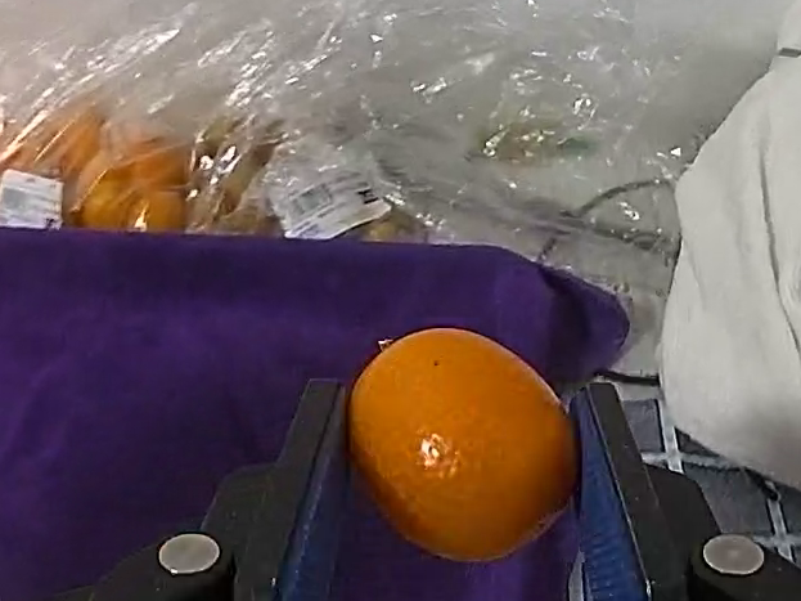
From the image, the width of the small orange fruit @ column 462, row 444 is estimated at 3 cm.
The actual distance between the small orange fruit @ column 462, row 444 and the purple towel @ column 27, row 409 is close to 31 cm.
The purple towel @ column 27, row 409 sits 32 cm from the camera.
